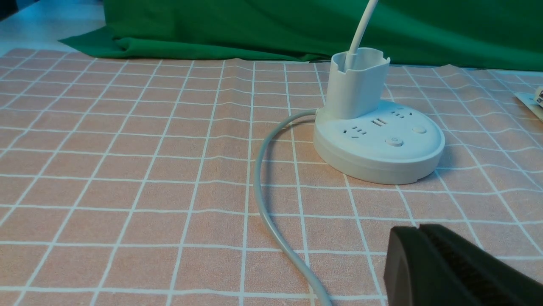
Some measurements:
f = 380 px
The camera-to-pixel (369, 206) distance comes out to 34.7 cm.
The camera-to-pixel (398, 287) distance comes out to 10.6 cm.
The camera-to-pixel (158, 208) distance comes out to 32.9 cm.
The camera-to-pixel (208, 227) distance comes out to 31.5 cm.
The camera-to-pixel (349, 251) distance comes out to 30.2 cm.
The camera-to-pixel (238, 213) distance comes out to 32.9 cm.
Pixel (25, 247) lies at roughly 28.8 cm from the camera.
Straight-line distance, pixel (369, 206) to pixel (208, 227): 14.5 cm.
